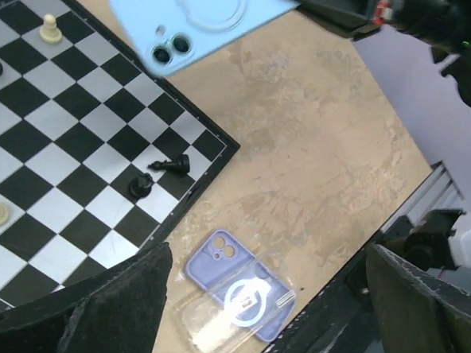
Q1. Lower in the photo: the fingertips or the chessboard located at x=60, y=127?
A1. the fingertips

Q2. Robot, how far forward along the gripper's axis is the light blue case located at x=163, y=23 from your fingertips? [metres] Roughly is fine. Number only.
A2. 0.19

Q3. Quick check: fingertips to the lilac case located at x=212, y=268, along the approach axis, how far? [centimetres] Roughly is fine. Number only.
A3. 14

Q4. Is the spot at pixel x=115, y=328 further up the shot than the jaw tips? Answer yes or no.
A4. no

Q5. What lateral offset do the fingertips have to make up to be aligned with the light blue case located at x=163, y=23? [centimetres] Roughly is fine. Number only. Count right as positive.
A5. -9

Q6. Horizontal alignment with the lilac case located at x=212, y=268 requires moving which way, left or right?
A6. left

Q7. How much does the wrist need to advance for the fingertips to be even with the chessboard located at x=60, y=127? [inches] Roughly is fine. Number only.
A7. 9

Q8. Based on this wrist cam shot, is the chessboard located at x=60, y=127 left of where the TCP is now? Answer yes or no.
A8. yes

